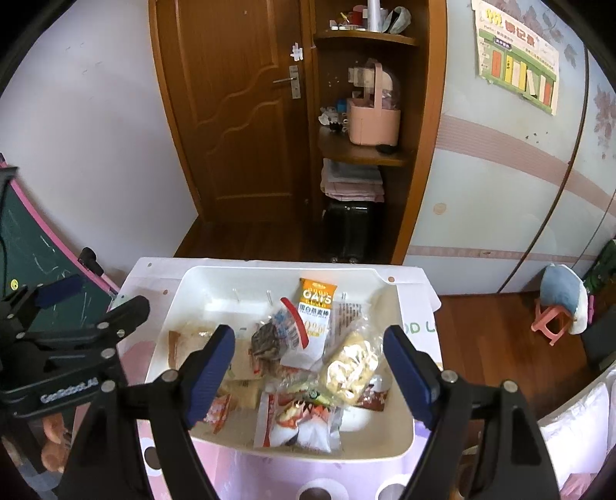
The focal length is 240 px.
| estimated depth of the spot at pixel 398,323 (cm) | 27.3 |
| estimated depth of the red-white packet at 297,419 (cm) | 21.7 |
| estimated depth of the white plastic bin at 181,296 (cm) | 31.6 |
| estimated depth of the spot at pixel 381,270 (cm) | 43.2 |
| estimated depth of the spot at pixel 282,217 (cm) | 160.3 |
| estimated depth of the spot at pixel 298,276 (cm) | 33.8 |
